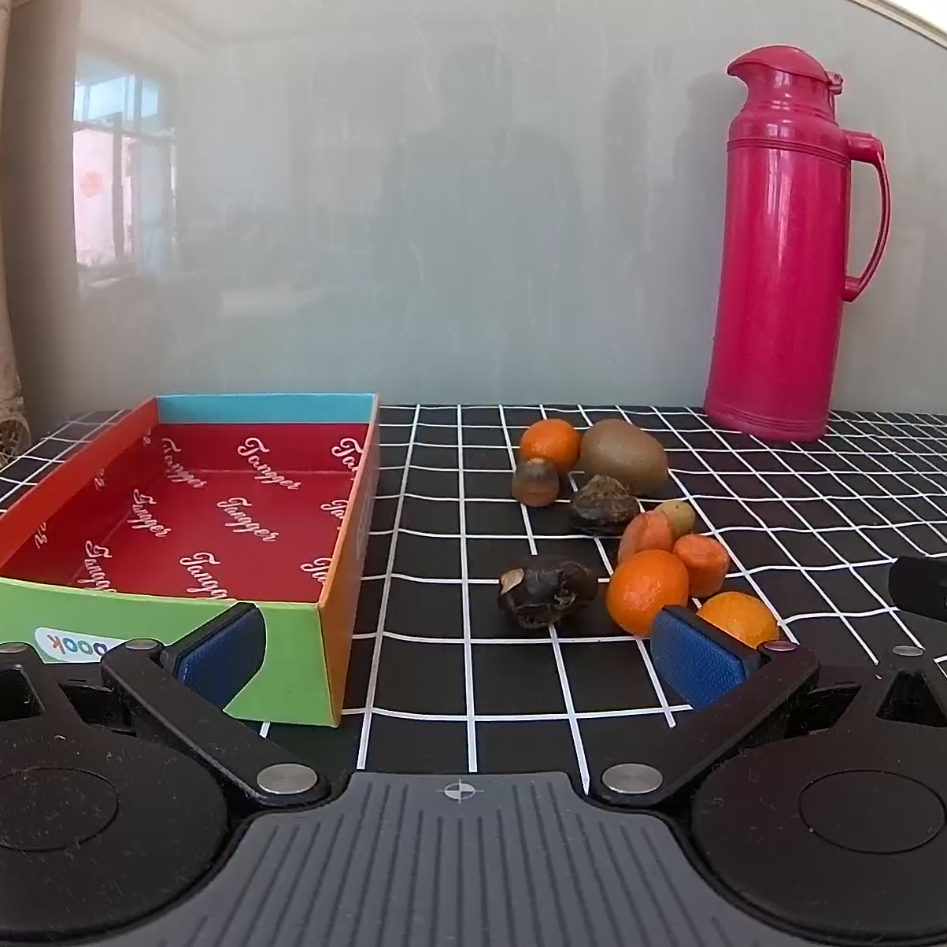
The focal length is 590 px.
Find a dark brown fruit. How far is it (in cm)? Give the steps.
Pixel: (541, 590)
Edges: (504, 612), (583, 566)
Span in the image = √((583 - 504)² + (612 - 566)²) = 91 px
True span ≈ 4.1 cm
Depth = focal length × true span / span in the image = 590 × 4.1 / 91 = 26.6 cm
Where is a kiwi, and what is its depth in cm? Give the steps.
Pixel: (619, 451)
Edges: (583, 436), (666, 472)
Span in the image = √((666 - 583)² + (472 - 436)²) = 90 px
True span ≈ 6.1 cm
Depth = focal length × true span / span in the image = 590 × 6.1 / 90 = 40.0 cm
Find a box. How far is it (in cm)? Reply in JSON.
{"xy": [195, 508], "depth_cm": 35.1}
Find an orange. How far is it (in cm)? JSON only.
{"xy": [646, 582], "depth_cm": 24.2}
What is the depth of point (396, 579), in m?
0.294
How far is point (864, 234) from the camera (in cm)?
53.5
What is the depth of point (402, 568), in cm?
30.5
